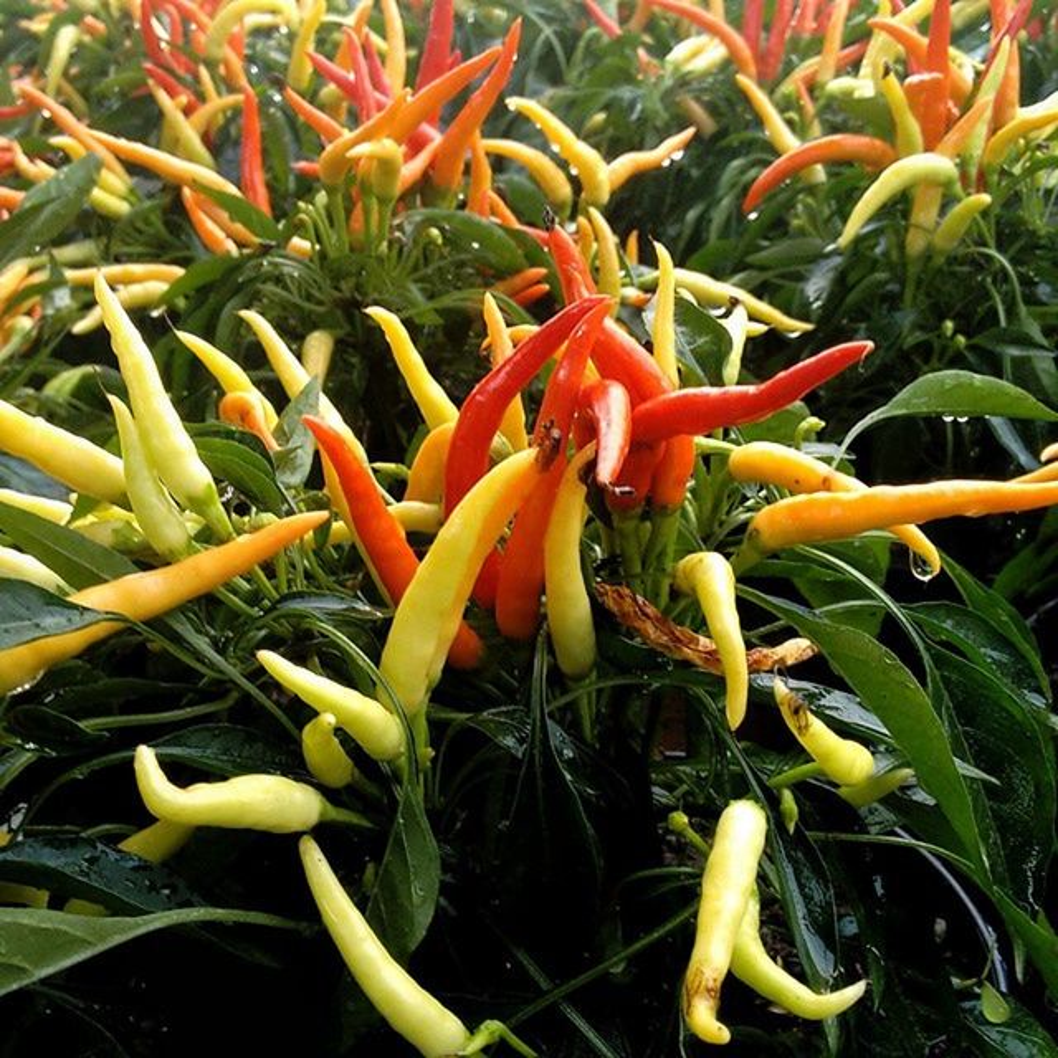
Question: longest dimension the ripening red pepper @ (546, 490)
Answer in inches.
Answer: close to 2.4 inches

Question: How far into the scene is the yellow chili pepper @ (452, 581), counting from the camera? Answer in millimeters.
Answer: Looks like 328 millimeters.

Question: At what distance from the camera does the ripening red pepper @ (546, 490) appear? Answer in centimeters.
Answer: It's 33.4 centimeters away.

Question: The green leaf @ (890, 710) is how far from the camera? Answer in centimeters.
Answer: The camera is 32.8 centimeters from the green leaf @ (890, 710).

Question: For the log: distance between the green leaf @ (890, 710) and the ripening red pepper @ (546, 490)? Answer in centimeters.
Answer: Approximately 7.0 centimeters.

